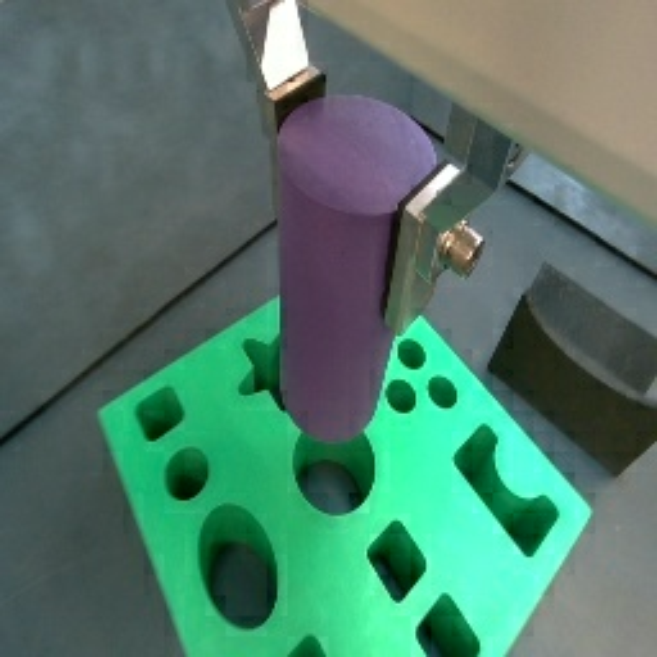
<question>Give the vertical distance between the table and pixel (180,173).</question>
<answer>61 mm</answer>
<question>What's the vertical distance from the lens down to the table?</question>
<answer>285 mm</answer>
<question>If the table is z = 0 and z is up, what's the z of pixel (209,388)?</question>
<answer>49 mm</answer>
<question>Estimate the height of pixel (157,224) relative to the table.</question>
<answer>44 mm</answer>
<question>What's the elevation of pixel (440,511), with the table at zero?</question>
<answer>49 mm</answer>
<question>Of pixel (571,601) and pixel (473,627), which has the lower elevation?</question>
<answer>pixel (571,601)</answer>
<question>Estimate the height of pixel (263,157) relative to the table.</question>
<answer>42 mm</answer>
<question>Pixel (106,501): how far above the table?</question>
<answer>0 mm</answer>
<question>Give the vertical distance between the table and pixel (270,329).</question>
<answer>49 mm</answer>
